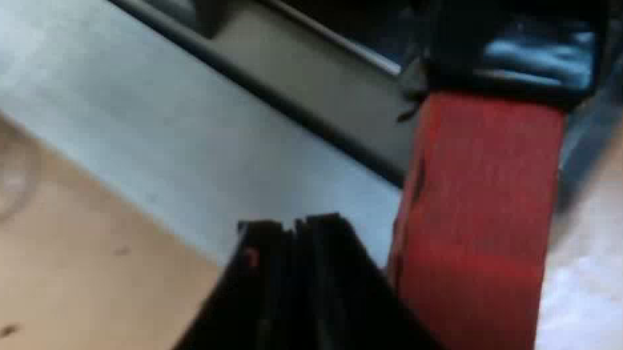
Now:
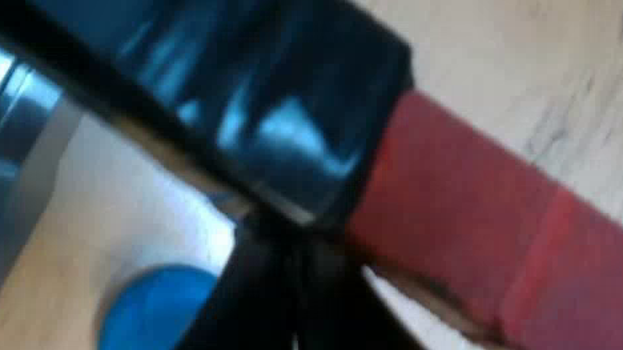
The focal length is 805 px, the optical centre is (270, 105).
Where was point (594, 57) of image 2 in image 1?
out of view
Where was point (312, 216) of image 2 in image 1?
moved
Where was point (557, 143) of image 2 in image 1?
out of view
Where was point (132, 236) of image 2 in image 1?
out of view
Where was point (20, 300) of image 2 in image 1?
[609, 165]
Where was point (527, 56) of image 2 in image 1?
out of view
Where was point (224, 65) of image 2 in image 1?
moved
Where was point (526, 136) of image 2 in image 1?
out of view
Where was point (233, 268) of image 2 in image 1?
on the gripper
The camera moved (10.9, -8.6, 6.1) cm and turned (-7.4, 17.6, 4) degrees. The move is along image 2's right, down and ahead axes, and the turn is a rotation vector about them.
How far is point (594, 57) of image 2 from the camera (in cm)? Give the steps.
Same point in image 1: out of view, so can't triangulate
Depth ≈ 32.0 cm
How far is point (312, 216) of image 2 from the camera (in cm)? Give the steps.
Same point in image 1: it moved, so can't triangulate
Depth ≈ 8.6 cm
